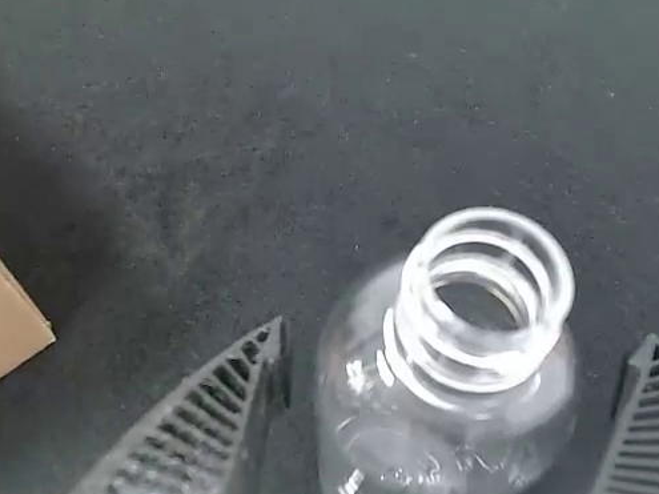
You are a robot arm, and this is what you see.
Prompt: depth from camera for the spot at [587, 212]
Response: It's about 204 mm away.

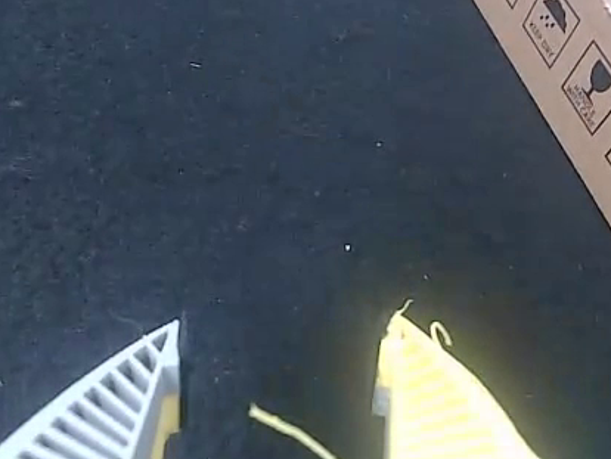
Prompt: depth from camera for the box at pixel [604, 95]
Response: It's about 234 mm away.

